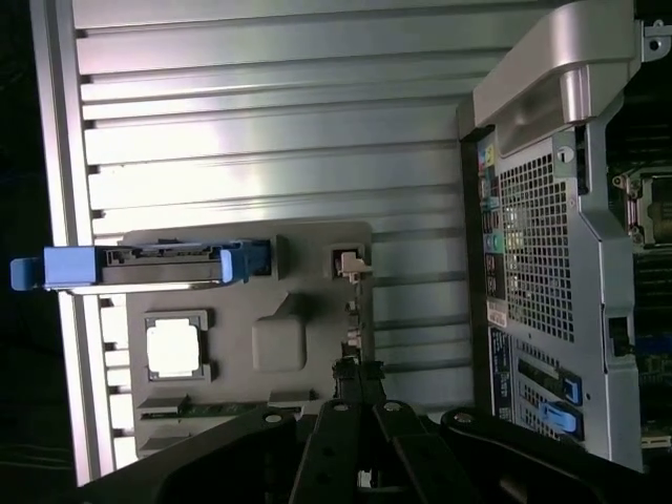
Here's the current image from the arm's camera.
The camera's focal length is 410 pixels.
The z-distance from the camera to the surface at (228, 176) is 14.5 in.
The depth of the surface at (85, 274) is 8.3 in.
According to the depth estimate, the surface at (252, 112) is 14.4 in from the camera.
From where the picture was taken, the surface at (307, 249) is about 14.4 in away.
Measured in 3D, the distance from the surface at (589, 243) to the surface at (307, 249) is 8.6 in.
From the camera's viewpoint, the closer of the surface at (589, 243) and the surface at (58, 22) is the surface at (589, 243).
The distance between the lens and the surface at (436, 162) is 14.4 in.
